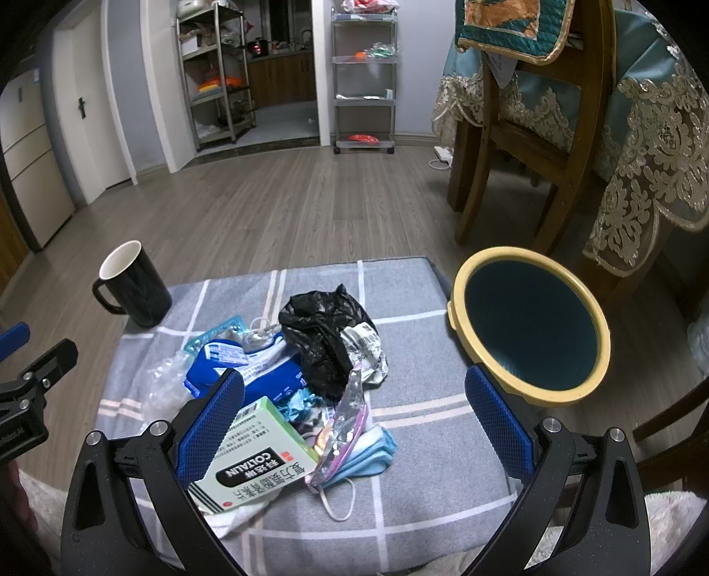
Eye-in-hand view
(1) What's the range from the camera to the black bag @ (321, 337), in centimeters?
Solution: Estimated at 24.7 cm.
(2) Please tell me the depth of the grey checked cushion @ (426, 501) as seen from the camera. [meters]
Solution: Maybe 0.196 m.
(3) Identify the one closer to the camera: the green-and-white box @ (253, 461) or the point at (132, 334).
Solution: The green-and-white box @ (253, 461) is closer.
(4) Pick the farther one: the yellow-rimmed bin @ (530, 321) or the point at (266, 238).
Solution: The point at (266, 238), by depth.
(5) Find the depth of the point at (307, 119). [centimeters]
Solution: Somewhere near 218.1 cm.
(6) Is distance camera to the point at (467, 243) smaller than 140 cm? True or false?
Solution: True.
